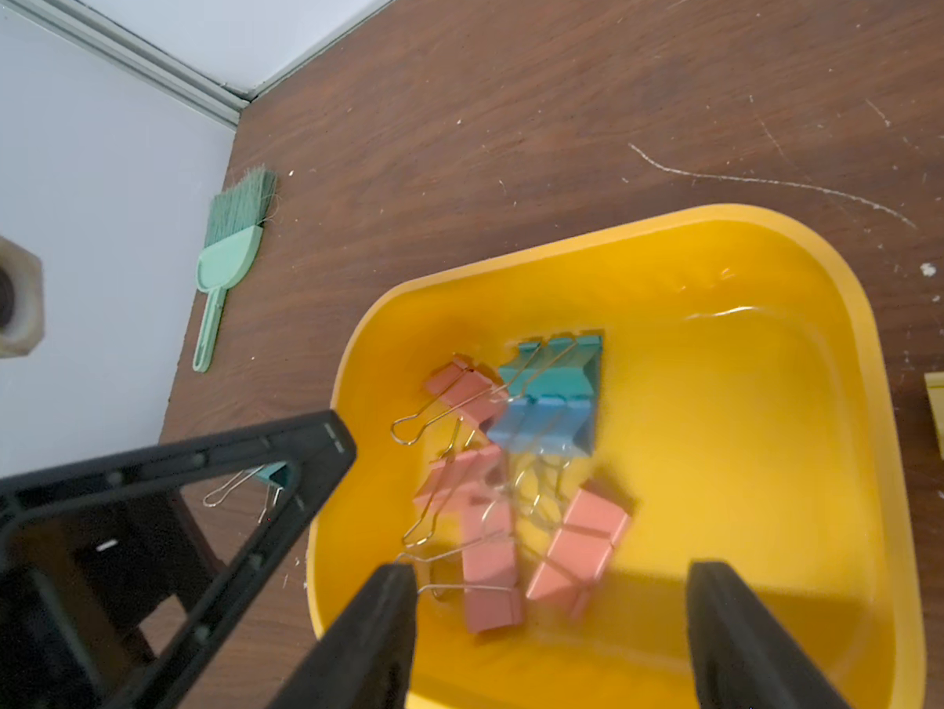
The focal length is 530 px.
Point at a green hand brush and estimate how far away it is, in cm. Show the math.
Pixel: (235, 220)
Opposite edges: (196, 371), (249, 172)
Apparent size = √((249 − 196)² + (371 − 172)²) = 206 px
Actual size ≈ 20.9 cm
Depth = focal length × actual size ÷ apparent size = 530 × 20.9 ÷ 206 = 53.8 cm
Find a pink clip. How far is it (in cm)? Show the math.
Pixel: (595, 524)
Opposite edges: (553, 604), (606, 499)
Apparent size = √((606 − 553)² + (604 − 499)²) = 118 px
Actual size ≈ 4.9 cm
Depth = focal length × actual size ÷ apparent size = 530 × 4.9 ÷ 118 = 22.0 cm
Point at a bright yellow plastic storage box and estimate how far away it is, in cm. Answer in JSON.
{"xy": [747, 430], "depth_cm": 21.8}
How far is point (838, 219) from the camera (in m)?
0.225
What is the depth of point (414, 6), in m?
0.497
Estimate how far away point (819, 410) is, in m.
0.205
